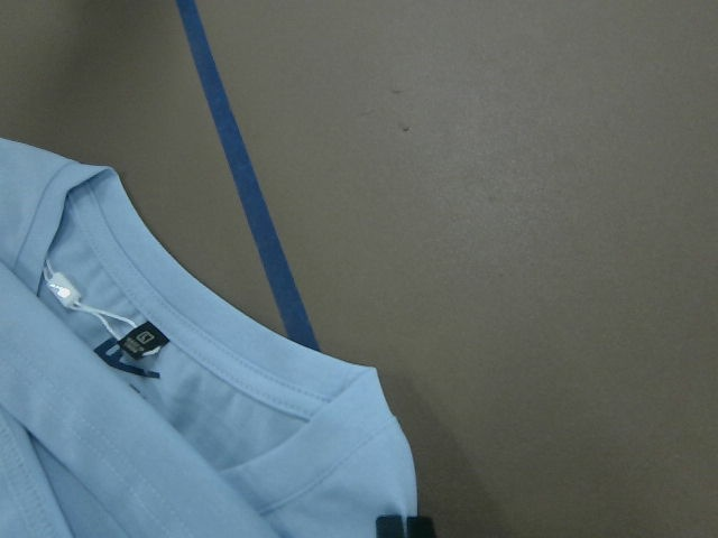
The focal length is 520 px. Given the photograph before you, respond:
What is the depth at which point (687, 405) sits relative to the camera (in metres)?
0.17

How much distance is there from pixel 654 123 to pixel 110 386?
0.778 ft

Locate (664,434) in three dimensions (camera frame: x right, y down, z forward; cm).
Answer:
(9.7, 5.3, 16.4)

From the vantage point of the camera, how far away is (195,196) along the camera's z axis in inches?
9.36

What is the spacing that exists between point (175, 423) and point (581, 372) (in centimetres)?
15.0

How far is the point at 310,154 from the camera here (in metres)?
0.23

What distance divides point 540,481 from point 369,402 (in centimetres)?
6.0

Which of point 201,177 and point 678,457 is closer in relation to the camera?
point 678,457

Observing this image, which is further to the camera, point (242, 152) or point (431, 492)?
point (242, 152)

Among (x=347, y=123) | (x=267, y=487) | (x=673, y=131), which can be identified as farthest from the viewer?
(x=347, y=123)

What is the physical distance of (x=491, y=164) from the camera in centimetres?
21.3

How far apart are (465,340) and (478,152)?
80 mm

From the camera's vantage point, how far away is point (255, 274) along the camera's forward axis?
21.7cm

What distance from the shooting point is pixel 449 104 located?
228 millimetres

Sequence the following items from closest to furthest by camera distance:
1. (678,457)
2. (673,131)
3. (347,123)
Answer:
(678,457), (673,131), (347,123)

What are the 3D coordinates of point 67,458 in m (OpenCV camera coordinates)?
(-0.110, 0.072, 0.194)

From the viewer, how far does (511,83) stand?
226 mm

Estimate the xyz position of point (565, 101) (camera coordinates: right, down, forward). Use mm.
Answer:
(86, -69, 217)

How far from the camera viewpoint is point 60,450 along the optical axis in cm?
19.6

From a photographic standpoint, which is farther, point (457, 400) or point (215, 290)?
point (215, 290)

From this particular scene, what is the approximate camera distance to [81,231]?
0.24 m

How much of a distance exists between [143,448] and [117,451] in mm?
10
